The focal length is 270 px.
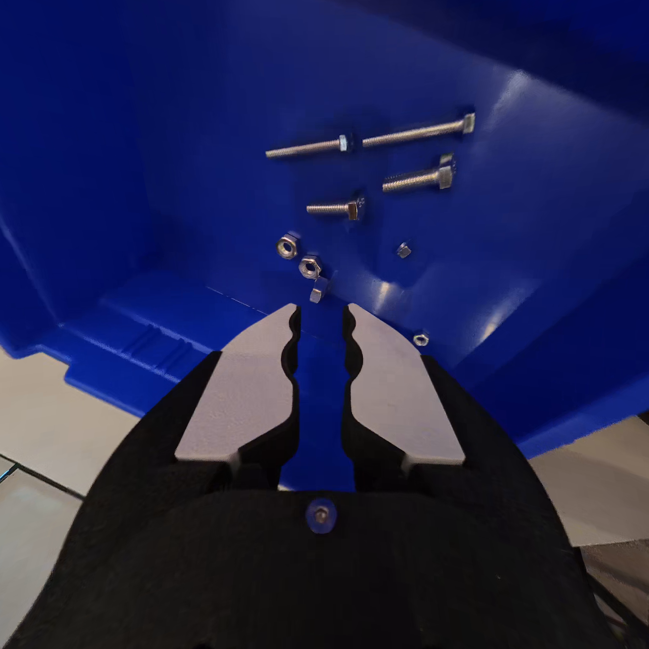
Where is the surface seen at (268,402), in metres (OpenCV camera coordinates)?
(-0.016, 0.022, 0.076)

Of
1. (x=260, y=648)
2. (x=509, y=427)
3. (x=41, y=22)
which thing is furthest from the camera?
(x=509, y=427)

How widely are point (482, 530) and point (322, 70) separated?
0.530 feet

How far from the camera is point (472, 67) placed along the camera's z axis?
101 mm

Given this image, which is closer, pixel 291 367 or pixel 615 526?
pixel 291 367

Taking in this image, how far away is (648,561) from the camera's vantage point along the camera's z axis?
1527 millimetres

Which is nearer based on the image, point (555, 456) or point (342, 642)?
point (342, 642)

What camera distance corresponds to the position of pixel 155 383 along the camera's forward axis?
0.162 metres

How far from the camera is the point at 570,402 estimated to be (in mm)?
130

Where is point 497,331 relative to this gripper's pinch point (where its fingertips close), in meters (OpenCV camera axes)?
(0.105, 0.012, 0.020)

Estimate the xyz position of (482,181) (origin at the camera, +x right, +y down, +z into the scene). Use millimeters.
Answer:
(70, -64, 122)

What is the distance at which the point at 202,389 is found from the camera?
79 mm

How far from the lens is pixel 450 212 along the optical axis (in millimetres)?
133

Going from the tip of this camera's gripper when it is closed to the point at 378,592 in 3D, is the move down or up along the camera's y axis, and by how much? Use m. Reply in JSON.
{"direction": "down", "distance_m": 0.048}

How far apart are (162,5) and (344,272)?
145mm

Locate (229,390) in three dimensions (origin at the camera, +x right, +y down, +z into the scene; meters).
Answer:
(-0.028, 0.019, 0.079)

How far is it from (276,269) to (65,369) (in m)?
3.069

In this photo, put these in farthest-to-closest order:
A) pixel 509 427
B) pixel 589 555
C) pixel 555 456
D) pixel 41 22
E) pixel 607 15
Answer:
pixel 589 555
pixel 555 456
pixel 509 427
pixel 41 22
pixel 607 15

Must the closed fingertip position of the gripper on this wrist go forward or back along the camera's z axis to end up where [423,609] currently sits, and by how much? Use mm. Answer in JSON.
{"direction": "back", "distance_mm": 105}

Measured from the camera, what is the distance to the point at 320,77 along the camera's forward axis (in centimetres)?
11.7

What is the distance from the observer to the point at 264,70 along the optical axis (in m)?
0.121

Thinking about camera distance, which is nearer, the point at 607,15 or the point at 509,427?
the point at 607,15

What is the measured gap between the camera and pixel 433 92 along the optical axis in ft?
0.358

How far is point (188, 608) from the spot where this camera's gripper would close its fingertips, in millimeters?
117

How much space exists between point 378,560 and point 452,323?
0.494 ft

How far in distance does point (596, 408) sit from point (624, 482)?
0.558ft

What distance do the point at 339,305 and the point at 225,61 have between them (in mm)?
137
